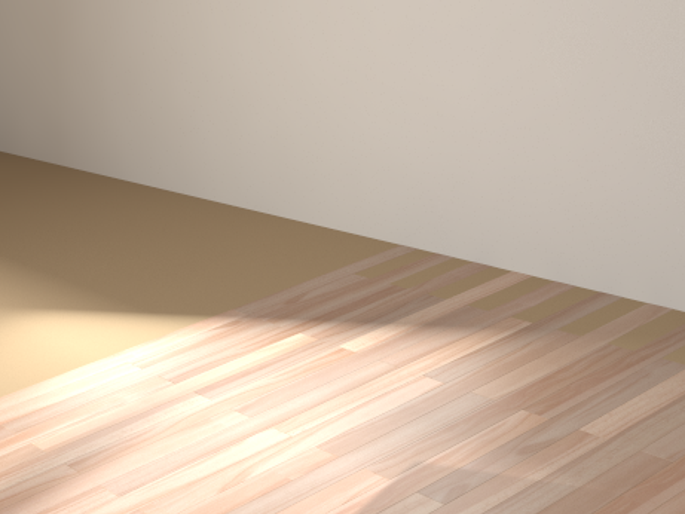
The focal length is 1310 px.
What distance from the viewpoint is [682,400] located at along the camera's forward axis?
10.3 ft

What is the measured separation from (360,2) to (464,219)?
79 cm

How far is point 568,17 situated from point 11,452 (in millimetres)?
1844

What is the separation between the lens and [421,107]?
4.22m

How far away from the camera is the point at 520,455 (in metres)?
2.98

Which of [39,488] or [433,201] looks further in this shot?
[433,201]

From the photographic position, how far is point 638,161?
359 centimetres

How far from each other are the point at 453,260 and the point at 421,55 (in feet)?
2.18

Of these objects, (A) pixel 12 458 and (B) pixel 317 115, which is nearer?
(A) pixel 12 458

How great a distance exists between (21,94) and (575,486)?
174 inches

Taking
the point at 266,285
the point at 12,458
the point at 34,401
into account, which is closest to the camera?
the point at 12,458

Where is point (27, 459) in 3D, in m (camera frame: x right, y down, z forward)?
(-0.75, 0.47, 3.27)

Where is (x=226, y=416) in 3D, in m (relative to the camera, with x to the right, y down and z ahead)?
(-0.28, 0.38, 3.36)

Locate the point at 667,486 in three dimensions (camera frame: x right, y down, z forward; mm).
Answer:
(654, 448, 2774)

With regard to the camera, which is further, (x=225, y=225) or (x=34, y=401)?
(x=225, y=225)

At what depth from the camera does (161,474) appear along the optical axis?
311 cm

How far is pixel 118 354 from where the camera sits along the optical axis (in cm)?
386

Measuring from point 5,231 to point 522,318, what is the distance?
8.03 feet

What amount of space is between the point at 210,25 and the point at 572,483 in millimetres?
2766

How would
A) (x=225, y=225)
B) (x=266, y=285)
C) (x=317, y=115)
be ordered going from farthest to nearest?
(x=225, y=225), (x=317, y=115), (x=266, y=285)

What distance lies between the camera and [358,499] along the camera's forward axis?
2.88 m

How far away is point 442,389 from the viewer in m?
3.35

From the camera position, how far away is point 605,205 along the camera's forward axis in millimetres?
3733
